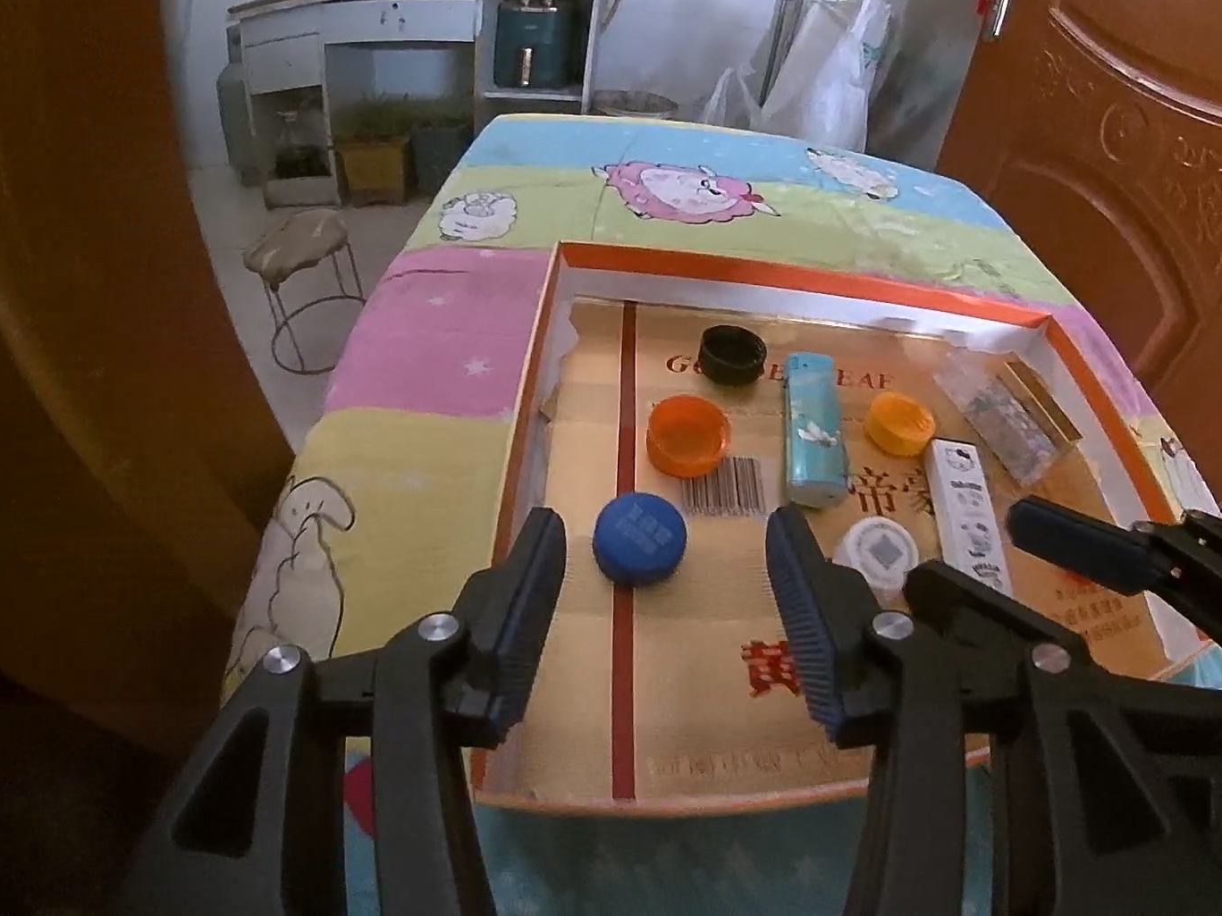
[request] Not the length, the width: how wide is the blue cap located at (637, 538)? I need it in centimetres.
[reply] 2.9 cm.
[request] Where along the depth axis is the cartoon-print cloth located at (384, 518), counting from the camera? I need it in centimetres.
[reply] 16.7 cm.
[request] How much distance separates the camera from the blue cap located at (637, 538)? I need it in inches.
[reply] 6.4 in.
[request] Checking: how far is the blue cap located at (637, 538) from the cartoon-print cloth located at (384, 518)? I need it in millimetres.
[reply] 89 mm.
